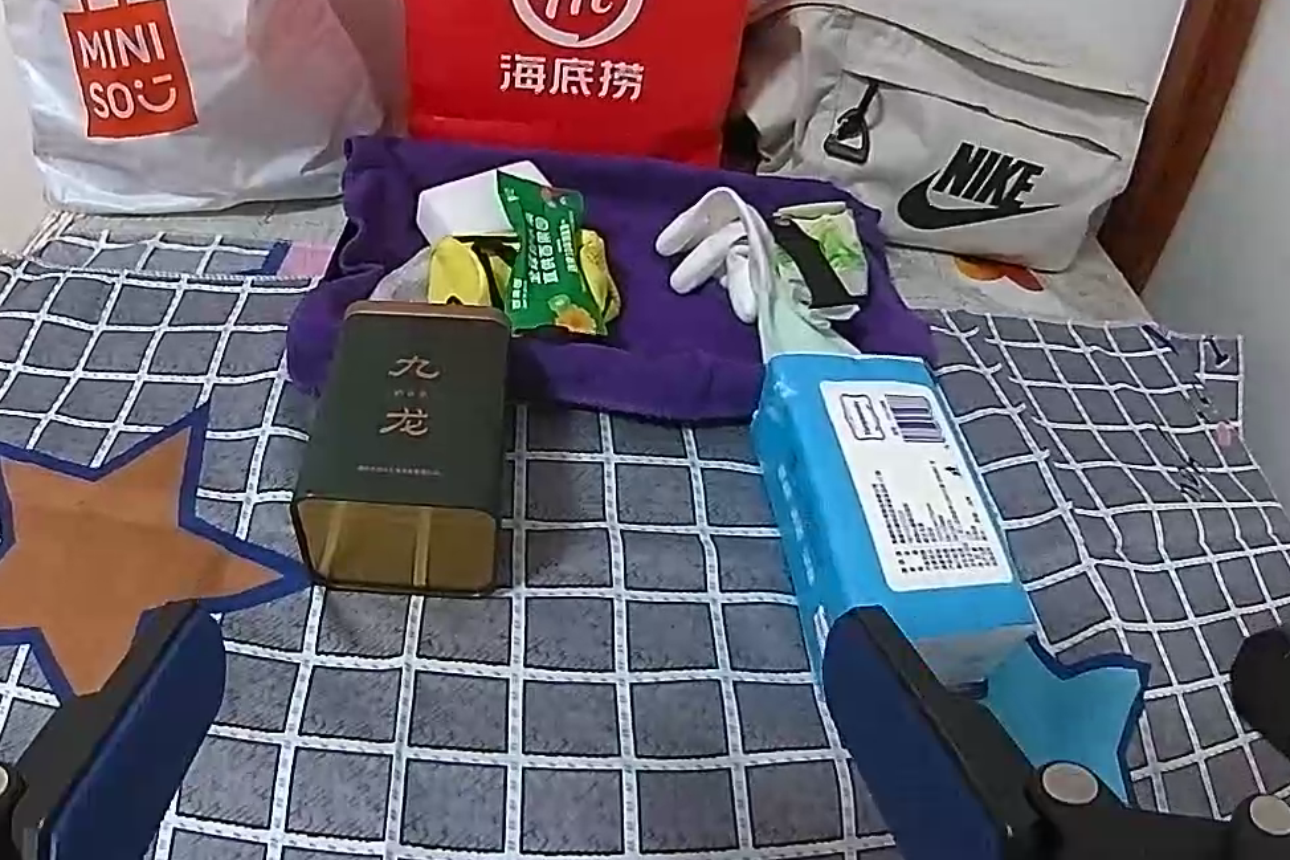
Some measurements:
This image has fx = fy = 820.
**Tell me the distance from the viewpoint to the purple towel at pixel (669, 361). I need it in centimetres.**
Roughly 39.5 centimetres.

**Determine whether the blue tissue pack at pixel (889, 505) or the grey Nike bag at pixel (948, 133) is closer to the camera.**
The blue tissue pack is nearer the lens.

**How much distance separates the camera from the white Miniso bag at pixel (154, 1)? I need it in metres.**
About 0.391 metres.

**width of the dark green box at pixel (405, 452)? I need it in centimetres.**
Looks like 7.7 centimetres.

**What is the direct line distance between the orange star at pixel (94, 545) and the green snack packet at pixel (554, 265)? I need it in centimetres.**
roughly 27.8 centimetres

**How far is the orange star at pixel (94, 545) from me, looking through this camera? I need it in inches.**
Its depth is about 13.0 inches.

